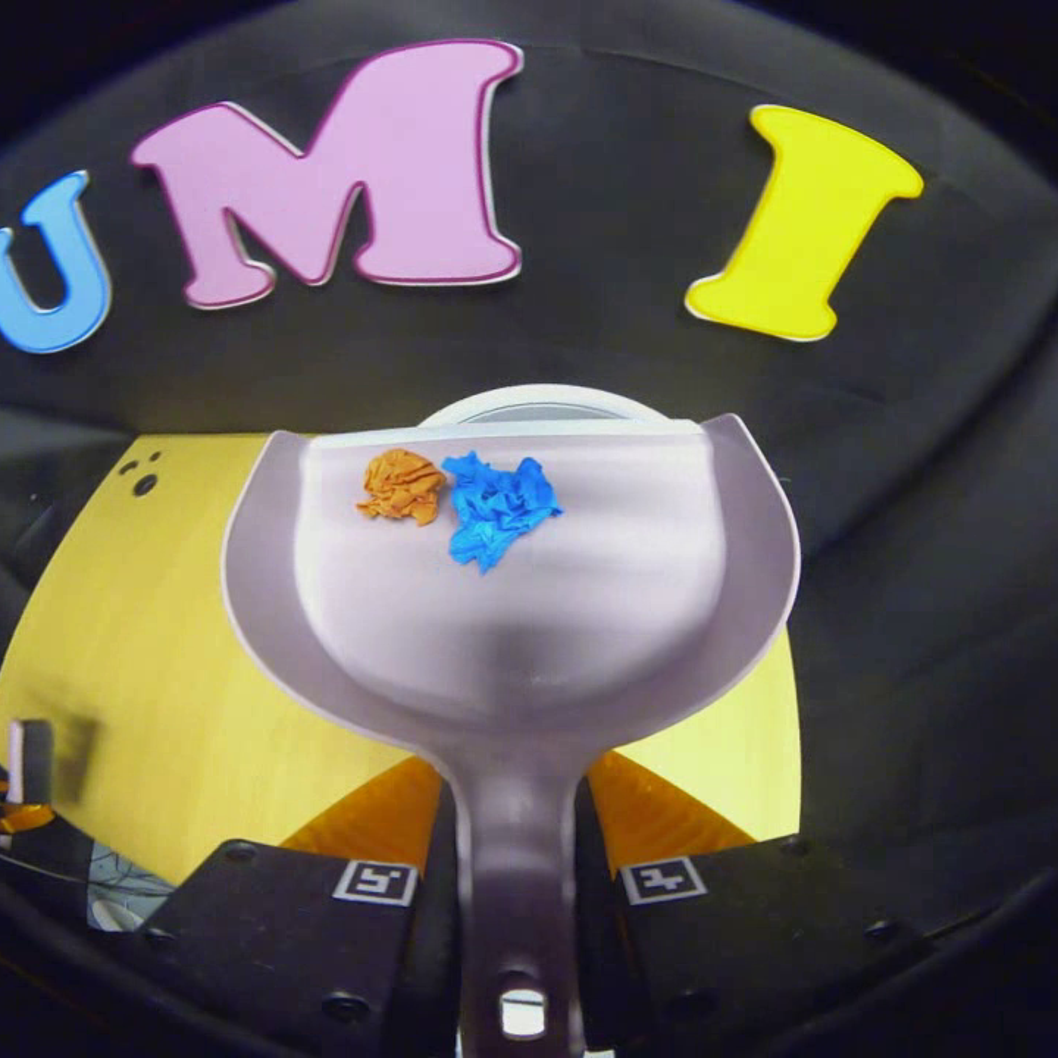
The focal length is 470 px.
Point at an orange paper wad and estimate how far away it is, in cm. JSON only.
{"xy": [401, 485], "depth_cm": 18.0}
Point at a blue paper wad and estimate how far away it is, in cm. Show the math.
Position in the image: (495, 507)
Edge pixels: (458, 514), (560, 506)
Span in the image = √((560 - 458)² + (514 - 506)²) = 102 px
Real span ≈ 3.8 cm
Distance = focal length · real span / span in the image = 470 · 3.8 / 102 = 17.5 cm
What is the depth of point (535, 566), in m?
0.17
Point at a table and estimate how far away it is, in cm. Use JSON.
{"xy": [157, 661], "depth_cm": 41.6}
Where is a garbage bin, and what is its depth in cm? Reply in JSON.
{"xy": [540, 406], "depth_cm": 35.5}
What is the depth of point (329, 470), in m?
0.19
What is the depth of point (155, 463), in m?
0.61
